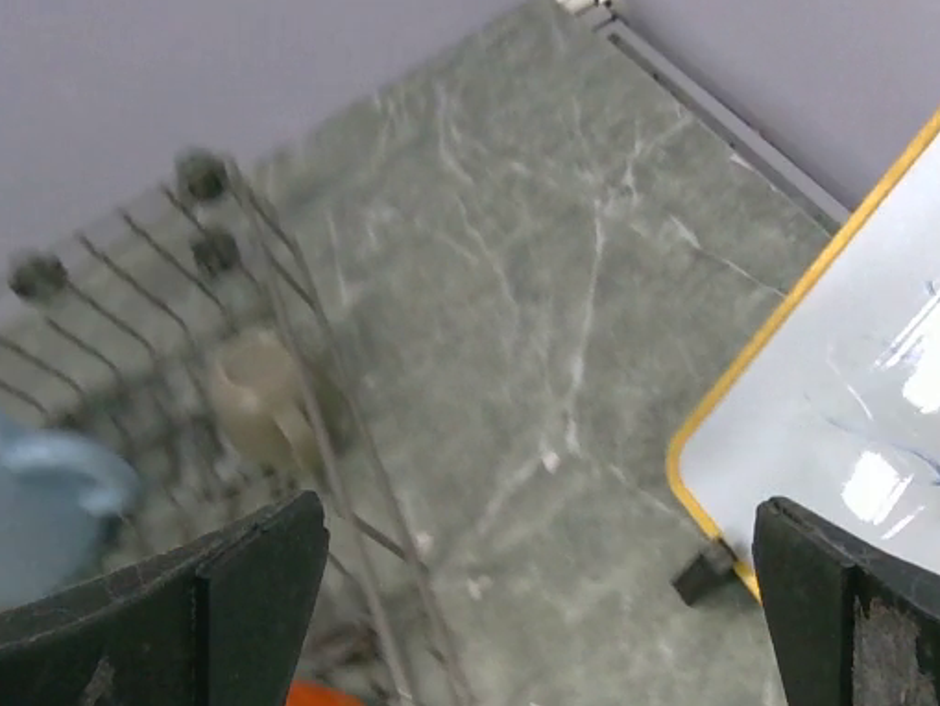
If you cut out the beige cup and the light-blue mug and pasted them in a row keeping their left-to-right order, which would be leftmost, the beige cup or the light-blue mug? Return JSON.
=> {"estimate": "the light-blue mug"}
Consider two statements: the beige cup is to the right of the light-blue mug, and the beige cup is to the left of the light-blue mug. Which statement holds, the second claim or the first claim? Return JSON.
=> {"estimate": "the first claim"}
